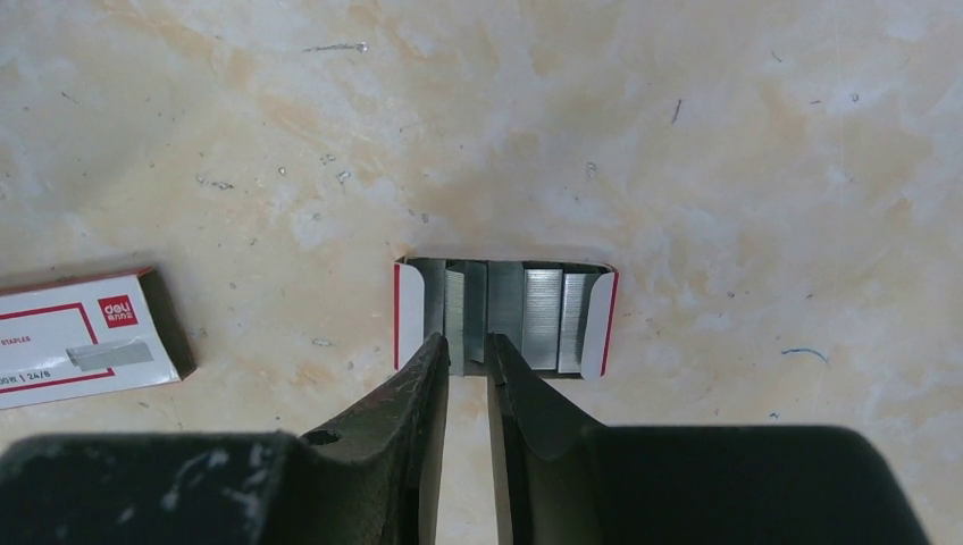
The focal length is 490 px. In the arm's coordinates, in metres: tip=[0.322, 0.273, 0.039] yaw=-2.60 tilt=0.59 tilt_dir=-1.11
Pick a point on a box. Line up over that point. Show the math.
Box: pixel (91, 334)
Where the gripper would land: (467, 325)
Error right in the picture ≈ -0.121 m
Error up in the picture ≈ -0.001 m
Picture right, in the arm's axes = (cos(yaw), sin(yaw)) = (cos(-2.60), sin(-2.60)) = (-0.857, -0.516)
Picture up, in the arm's axes = (-sin(yaw), cos(yaw)) = (0.516, -0.857)
Move = error right · picture right + error up · picture up = -0.121 · (-0.857, -0.516) + (-0.001) · (0.516, -0.857) = (0.103, 0.063) m
Goal = tip + move = (0.322, 0.273) + (0.103, 0.063) = (0.425, 0.336) m
Length of the move = √(0.103² + 0.063²) = 0.121 m
Lined up to begin with (within 0.02 m)? 0.121 ≥ 0.02, so no
